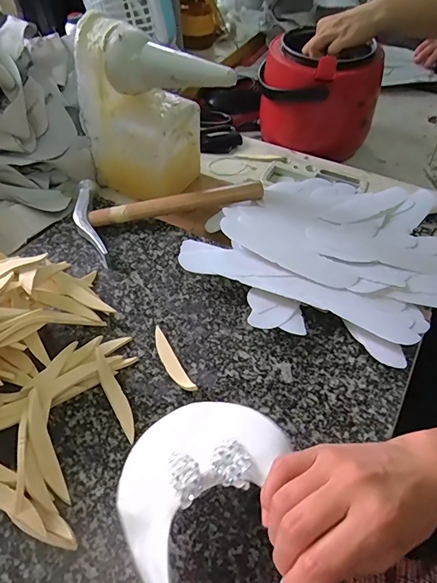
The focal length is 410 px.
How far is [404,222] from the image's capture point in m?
0.528

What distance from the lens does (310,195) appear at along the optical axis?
570mm

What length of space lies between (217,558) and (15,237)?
17.17 inches

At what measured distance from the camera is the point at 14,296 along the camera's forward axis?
0.368 metres

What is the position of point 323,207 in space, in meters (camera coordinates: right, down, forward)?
(0.135, -0.108, 0.533)

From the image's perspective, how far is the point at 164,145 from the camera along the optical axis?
0.504 metres

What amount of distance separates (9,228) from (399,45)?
2.802 ft

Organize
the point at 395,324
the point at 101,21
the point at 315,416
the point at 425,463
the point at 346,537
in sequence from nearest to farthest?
the point at 346,537 < the point at 425,463 < the point at 315,416 < the point at 395,324 < the point at 101,21

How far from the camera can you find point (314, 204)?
0.542 meters

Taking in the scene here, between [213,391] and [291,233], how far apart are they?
8.12 inches

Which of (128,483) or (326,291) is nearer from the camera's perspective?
(128,483)

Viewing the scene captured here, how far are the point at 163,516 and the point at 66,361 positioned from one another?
0.578 ft

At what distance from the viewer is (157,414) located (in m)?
0.368

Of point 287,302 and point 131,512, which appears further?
point 287,302

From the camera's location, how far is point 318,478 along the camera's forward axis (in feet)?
0.819

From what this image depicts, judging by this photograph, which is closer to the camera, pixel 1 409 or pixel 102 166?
pixel 1 409

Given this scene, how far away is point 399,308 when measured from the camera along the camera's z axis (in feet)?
1.399

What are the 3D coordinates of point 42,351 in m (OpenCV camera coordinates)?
(-0.168, 0.057, 0.393)

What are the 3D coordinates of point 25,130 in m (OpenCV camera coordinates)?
(-0.258, -0.215, 0.551)

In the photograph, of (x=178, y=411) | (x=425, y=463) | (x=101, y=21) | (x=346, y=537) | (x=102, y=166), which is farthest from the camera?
(x=102, y=166)

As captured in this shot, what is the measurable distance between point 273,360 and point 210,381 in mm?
65

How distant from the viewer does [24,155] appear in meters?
0.566

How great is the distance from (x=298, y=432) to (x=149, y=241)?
11.28 inches
